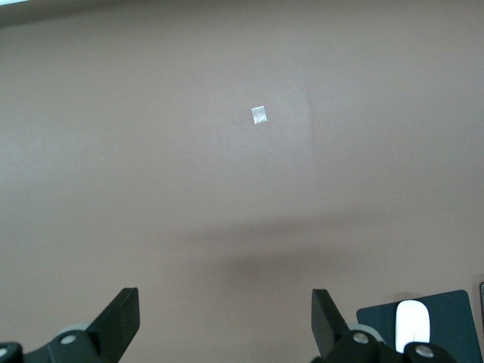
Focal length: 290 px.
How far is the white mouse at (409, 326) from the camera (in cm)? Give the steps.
Physical size ≈ 5.9 cm
Endpoints: (395, 326), (429, 326)
Size in pixels = 429 − 395 = 34 px
Distance = focal length × physical size / size in pixels = 290 × 5.9 / 34 = 50.3 cm
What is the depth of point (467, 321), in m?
0.536
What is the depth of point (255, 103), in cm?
55.0
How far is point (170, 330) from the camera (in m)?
0.608
